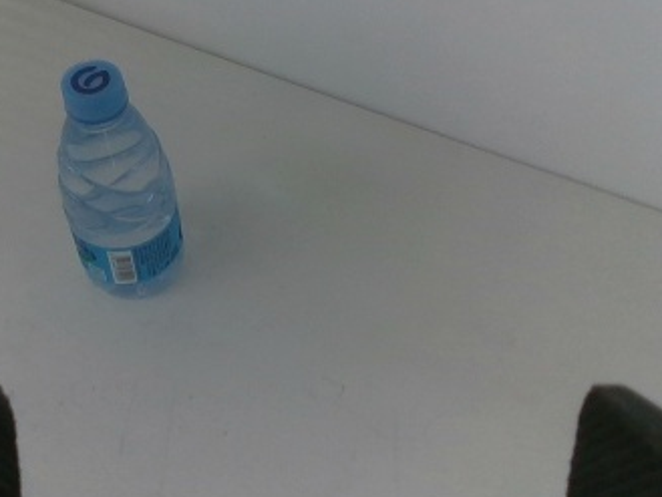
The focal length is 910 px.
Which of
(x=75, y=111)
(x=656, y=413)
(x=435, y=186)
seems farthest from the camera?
(x=435, y=186)

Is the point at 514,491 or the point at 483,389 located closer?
the point at 514,491

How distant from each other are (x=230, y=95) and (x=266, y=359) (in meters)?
0.229

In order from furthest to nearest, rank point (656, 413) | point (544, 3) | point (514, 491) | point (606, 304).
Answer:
point (606, 304) > point (544, 3) > point (514, 491) > point (656, 413)

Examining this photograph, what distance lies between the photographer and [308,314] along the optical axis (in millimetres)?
576

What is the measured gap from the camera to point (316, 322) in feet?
1.879

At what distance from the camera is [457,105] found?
64.3 cm

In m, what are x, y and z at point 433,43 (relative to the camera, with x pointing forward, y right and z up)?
(0.611, 0.068, 0.137)

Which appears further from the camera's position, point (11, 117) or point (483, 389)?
point (11, 117)

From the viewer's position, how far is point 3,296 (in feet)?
1.861

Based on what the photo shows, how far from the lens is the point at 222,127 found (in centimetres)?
66.7

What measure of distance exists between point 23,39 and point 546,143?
41.1 centimetres

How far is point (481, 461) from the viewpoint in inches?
20.68

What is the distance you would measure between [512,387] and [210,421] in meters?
0.179

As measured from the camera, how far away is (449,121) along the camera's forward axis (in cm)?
65.9

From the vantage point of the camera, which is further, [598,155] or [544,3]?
[598,155]

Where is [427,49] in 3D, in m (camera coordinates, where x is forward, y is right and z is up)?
(0.615, 0.065, 0.134)

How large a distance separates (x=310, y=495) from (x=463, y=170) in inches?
10.36

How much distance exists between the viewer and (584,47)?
56.2 centimetres

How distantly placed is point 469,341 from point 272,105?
236mm

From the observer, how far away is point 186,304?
574 millimetres

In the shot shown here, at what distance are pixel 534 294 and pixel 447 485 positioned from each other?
0.472ft

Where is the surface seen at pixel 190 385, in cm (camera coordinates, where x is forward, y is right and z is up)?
(54.1, -8.4, -8.2)
